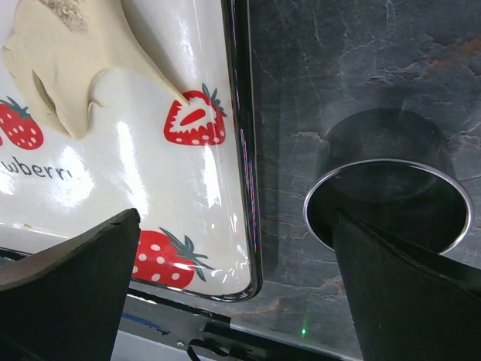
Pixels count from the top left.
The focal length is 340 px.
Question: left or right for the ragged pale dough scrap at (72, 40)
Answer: left

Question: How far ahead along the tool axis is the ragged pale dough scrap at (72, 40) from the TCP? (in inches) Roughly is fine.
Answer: 2 inches

